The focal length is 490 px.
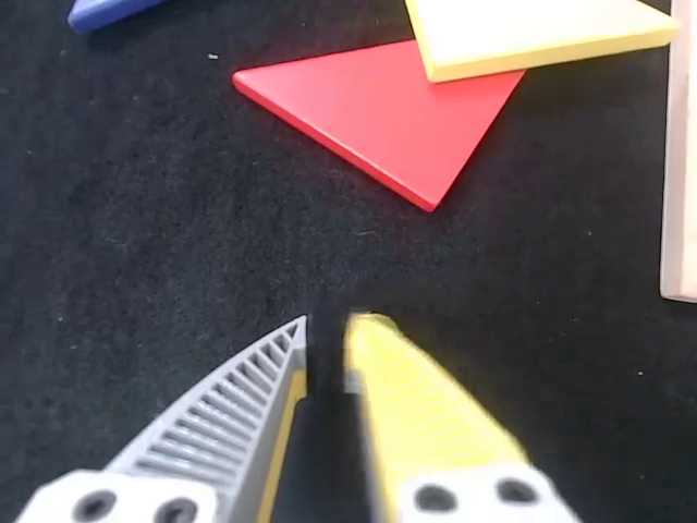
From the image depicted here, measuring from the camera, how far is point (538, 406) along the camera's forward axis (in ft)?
0.44

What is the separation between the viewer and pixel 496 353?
0.14 meters

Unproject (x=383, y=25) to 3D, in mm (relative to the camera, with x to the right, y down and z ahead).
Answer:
(14, -68, 149)

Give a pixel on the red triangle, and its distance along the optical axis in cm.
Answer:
(381,119), 13.9 cm

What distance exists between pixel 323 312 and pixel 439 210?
0.144ft

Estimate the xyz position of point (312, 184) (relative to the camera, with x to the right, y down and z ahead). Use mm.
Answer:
(-7, -20, 143)

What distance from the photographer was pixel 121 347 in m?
0.14

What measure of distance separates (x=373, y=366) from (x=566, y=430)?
0.06 metres

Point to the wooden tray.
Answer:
[682,163]

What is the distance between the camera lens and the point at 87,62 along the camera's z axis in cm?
14.8

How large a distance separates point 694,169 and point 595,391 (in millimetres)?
68

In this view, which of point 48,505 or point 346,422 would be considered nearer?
point 48,505

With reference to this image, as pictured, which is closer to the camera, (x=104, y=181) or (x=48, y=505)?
(x=48, y=505)

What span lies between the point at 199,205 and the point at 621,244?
12.0cm

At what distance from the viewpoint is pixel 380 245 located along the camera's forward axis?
0.14 meters

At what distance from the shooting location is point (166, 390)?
136 millimetres

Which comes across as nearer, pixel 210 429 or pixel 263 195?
pixel 210 429

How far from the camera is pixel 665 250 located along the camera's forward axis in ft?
0.45

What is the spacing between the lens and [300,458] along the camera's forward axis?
0.13 metres
